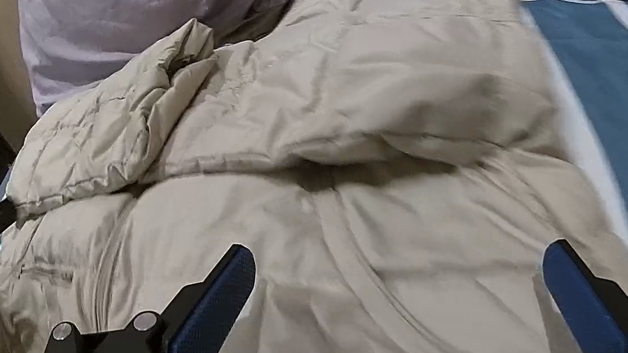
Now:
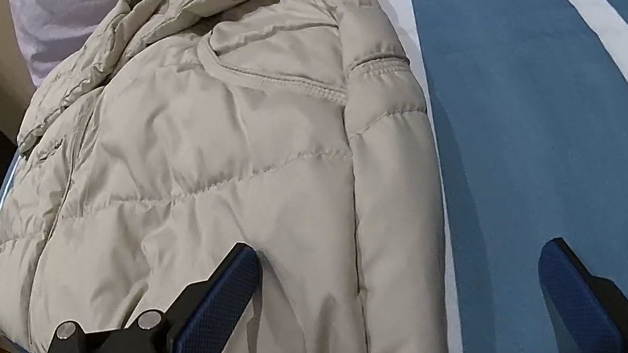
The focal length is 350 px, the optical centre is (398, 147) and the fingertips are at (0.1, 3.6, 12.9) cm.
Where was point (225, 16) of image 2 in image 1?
[359, 171]
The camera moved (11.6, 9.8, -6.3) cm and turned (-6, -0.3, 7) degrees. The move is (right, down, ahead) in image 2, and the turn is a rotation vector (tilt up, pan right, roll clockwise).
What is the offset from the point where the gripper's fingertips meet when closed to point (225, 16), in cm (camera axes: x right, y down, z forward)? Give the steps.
In image 1: (359, 171)
Lens distortion: too large to triangulate
Estimated depth ~ 23.2 cm
Right of the camera ~ -13.3 cm
Down from the camera ~ -10.1 cm
Offset = (right, down, depth) - fingertips = (-13.3, -10.1, 23.2) - (0.1, 3.6, 12.9) = (-13.4, -13.7, 10.3) cm
If I closed now, would that point be between the fingertips? no
